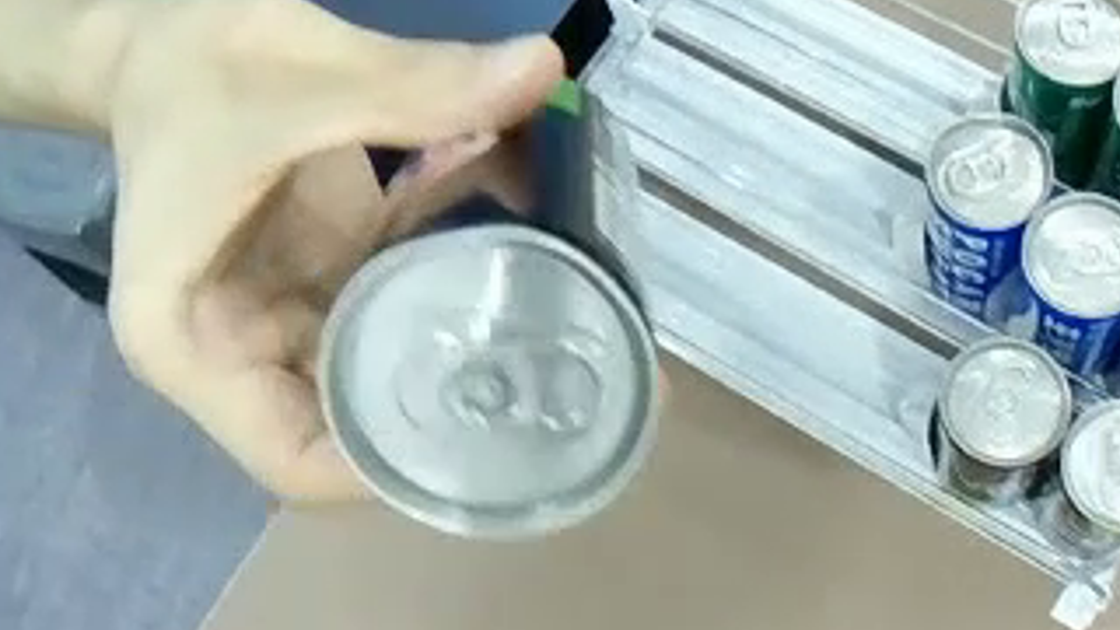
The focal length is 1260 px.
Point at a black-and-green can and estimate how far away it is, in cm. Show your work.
Position in the image: (1069, 33)
Endpoints: (1014, 62), (1111, 94)
Size in pixels = sqrt((1111 - 1014)^2 + (94 - 62)^2) = 102 px
Physical size ≈ 4.3 cm
Distance from the camera = focal length * physical size / size in pixels = 1260 * 4.3 / 102 = 53.1 cm
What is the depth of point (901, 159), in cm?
65.5
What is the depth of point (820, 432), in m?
0.615
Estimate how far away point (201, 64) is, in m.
0.283
